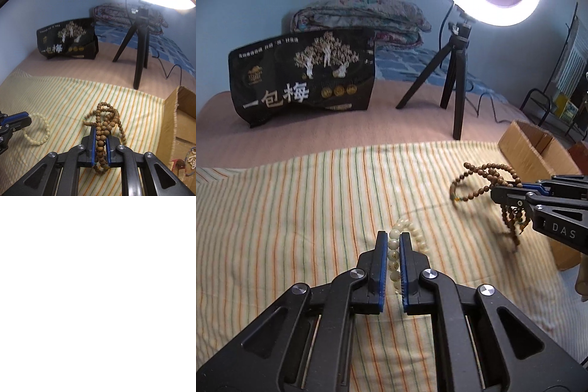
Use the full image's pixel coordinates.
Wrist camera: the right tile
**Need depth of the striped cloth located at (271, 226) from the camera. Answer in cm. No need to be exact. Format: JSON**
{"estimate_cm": 15}

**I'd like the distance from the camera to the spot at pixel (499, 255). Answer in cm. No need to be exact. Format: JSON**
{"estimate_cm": 17}

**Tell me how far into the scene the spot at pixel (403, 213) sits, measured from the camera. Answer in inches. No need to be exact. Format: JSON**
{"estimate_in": 7}

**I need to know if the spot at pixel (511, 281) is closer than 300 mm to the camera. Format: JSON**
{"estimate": true}

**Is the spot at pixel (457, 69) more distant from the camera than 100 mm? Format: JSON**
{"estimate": true}

